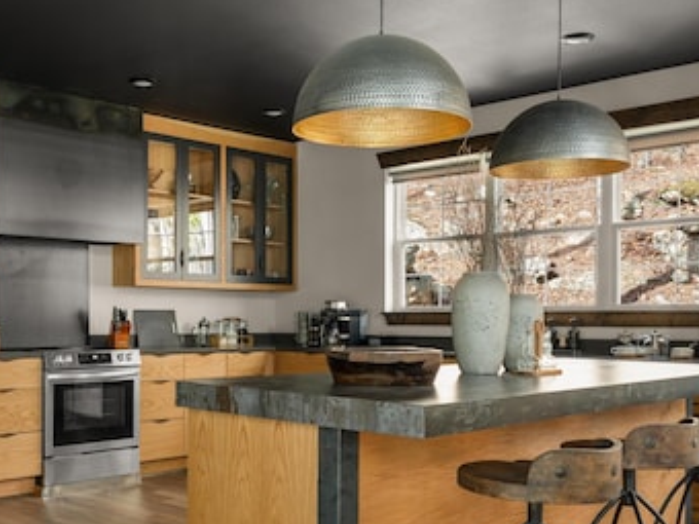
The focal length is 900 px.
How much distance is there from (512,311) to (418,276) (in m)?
3.85

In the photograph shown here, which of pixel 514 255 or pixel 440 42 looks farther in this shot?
pixel 514 255

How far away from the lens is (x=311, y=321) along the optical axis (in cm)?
736

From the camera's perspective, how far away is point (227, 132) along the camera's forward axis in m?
7.29

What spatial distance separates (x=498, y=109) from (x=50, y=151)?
10.4 feet

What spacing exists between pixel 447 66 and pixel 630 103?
3.71 metres

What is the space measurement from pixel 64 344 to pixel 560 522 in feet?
13.8

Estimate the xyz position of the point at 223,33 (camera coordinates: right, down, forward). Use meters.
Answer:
(-0.69, -1.24, 4.95)

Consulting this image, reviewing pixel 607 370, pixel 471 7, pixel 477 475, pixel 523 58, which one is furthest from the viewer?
pixel 523 58

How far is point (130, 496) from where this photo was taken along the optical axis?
5600mm

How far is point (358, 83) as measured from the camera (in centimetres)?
248

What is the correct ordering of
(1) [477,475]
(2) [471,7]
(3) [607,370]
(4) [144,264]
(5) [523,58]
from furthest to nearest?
(4) [144,264]
(5) [523,58]
(2) [471,7]
(3) [607,370]
(1) [477,475]

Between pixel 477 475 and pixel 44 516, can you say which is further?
pixel 44 516

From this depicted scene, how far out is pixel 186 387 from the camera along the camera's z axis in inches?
102

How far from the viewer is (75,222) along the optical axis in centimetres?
609

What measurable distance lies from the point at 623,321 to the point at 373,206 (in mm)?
2305

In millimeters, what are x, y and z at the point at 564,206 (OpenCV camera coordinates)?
(1450, -369, 6299)

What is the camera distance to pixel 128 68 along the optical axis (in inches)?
220

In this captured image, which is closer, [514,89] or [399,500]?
[399,500]

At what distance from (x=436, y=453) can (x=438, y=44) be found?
10.3 ft

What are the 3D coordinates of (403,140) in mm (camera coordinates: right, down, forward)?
(182, -413, 3147)

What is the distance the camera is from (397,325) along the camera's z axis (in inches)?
281

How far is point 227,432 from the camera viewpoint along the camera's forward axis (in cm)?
256
